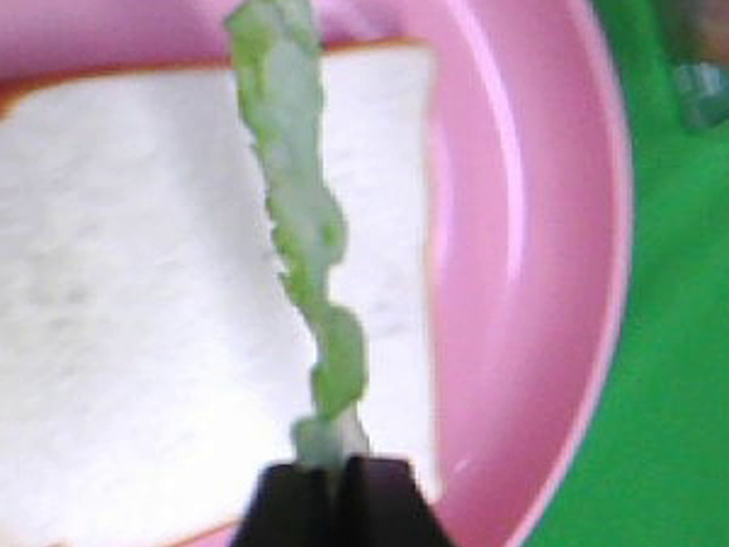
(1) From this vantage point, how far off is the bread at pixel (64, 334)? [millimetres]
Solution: Maybe 238 millimetres.
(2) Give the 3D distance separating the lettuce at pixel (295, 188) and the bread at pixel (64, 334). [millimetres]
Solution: Roughly 120 millimetres in a straight line.
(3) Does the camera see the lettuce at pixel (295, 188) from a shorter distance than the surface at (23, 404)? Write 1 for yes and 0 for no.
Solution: 1
